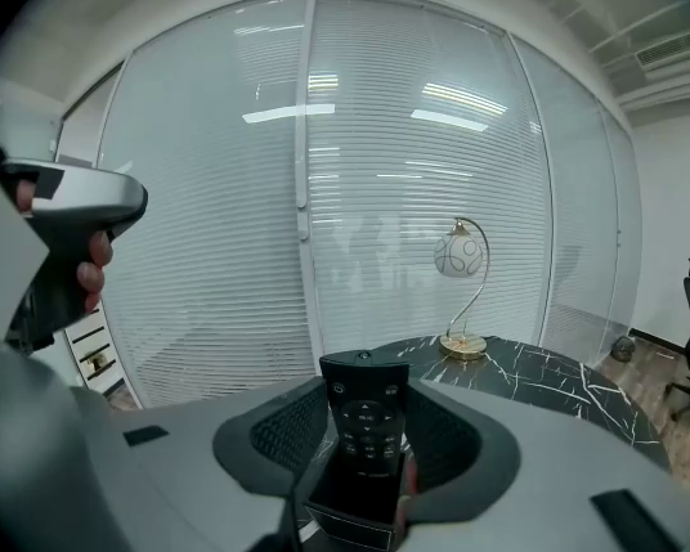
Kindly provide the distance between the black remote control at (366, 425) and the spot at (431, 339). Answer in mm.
My estimate is 614 mm.

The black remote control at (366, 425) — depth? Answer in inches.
The depth is 3.7 in.

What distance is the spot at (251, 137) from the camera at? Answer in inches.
It's about 22.0 in away.

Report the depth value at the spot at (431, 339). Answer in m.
Roughly 0.617 m.

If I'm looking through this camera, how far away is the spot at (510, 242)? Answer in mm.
Somewhere near 615 mm.

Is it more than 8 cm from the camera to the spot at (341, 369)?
yes

